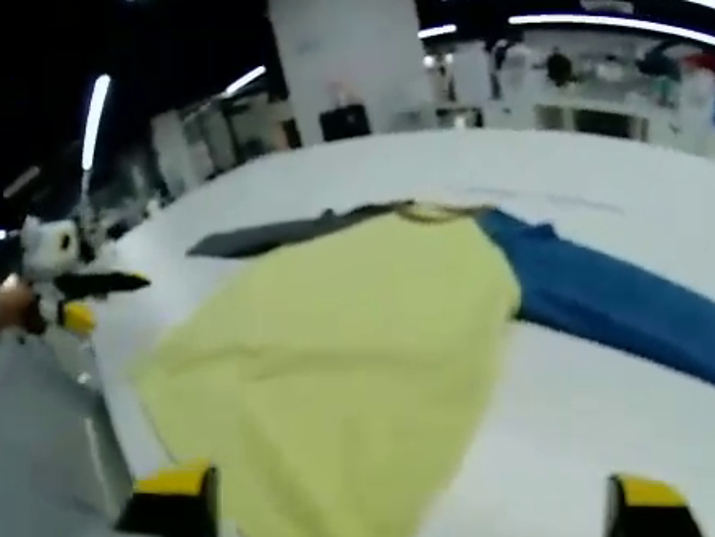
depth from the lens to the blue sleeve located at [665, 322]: 18.3 centimeters.
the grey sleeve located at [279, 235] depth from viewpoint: 54.9 centimeters.
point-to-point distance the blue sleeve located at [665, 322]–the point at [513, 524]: 20.2 centimeters.
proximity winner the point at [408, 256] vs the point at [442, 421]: The point at [442, 421].
